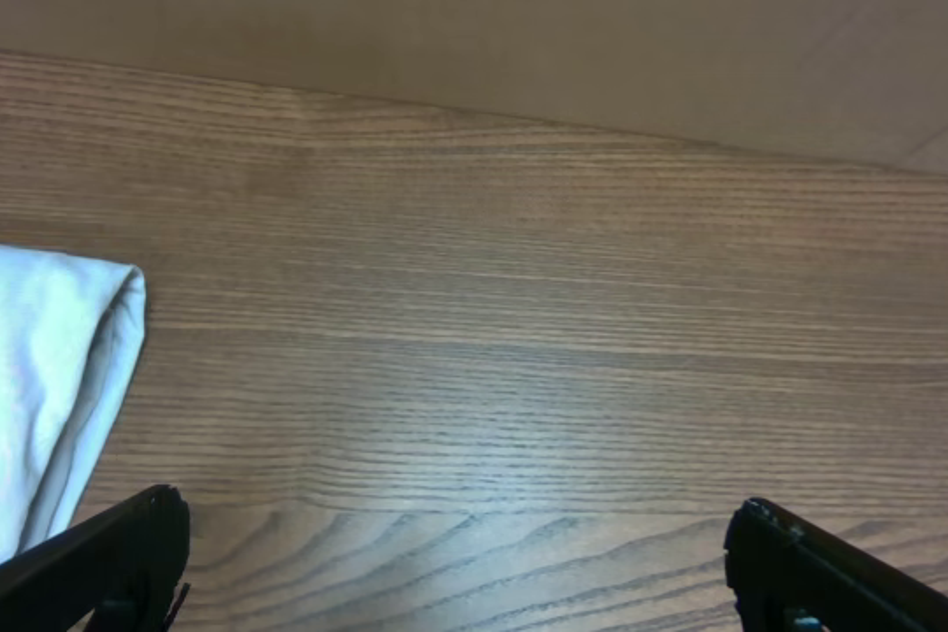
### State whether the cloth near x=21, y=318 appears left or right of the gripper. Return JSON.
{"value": "left"}

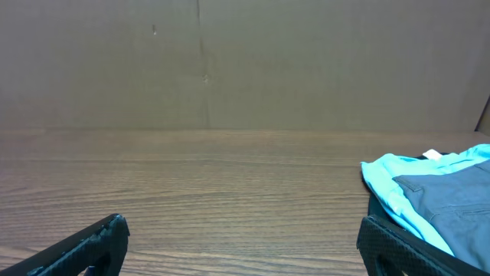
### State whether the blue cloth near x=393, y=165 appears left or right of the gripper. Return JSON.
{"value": "right"}

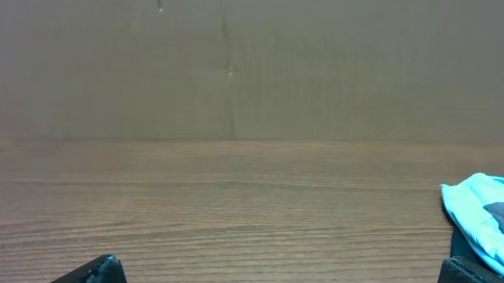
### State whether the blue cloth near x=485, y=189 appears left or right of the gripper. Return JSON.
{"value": "right"}

